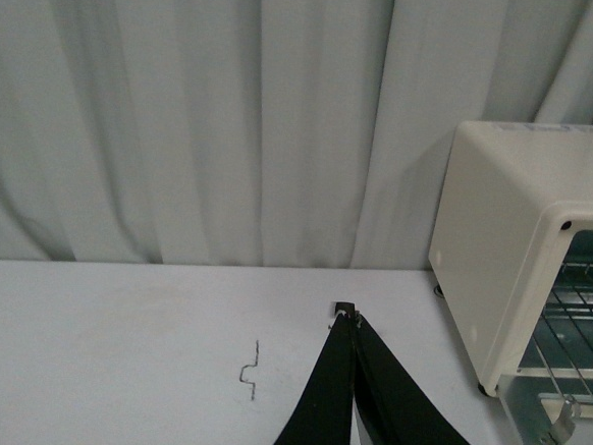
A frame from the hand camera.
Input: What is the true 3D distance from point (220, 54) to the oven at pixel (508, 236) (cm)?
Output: 29.7 centimetres
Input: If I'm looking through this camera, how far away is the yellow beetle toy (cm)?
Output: The camera can't see the yellow beetle toy from here.
